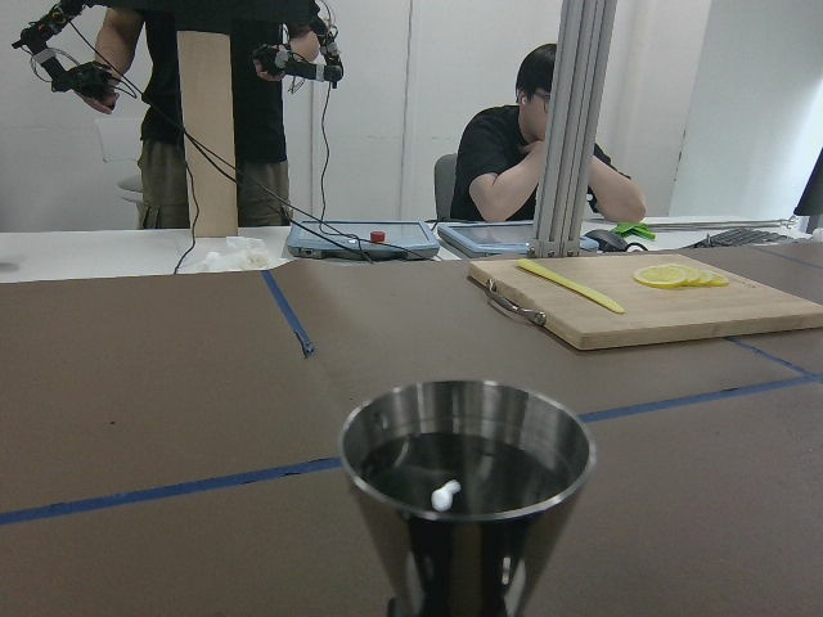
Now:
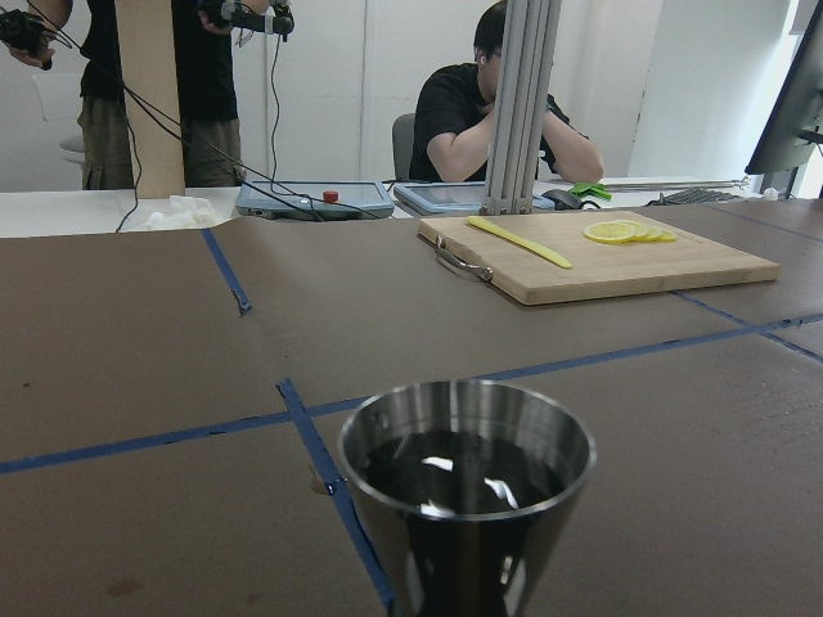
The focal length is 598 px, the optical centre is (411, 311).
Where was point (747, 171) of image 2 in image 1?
[797, 212]
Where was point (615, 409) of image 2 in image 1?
[677, 458]
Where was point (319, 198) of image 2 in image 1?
[366, 238]
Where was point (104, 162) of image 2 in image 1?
[161, 202]
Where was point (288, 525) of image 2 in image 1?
[366, 567]
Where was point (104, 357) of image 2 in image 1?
[181, 397]
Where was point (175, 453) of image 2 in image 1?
[254, 492]
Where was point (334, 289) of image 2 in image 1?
[392, 332]
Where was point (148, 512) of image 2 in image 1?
[233, 550]
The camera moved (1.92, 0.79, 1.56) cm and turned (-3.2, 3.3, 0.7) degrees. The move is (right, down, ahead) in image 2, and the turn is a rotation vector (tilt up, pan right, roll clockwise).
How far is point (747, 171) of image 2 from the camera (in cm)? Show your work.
In image 1: (797, 212)
Lens distortion: small
With the camera's turn undone = (797, 212) rotated by (3.2, -3.3, -0.7) degrees = (752, 177)
Parallax in y = 177 − 171 = 6 px, too small to triangulate
Depth by eye ≈ 113.9 cm
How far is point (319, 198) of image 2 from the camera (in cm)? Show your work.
In image 1: (366, 238)
Lens distortion: small
With the camera's turn undone = (366, 238) rotated by (3.2, -3.3, -0.7) degrees = (330, 204)
Parallax in x = 330 − 319 = 11 px
Pixels from centre = 330 − 411 = -81 px
Depth = (focal length × move right − pixels from centre × move ahead) / parallax = (598 × 1.92 − (-81) × 1.56) / 11 = (1148.16 − (-126.36)) / 11 = 1274.52 / 11 = 115.9 cm
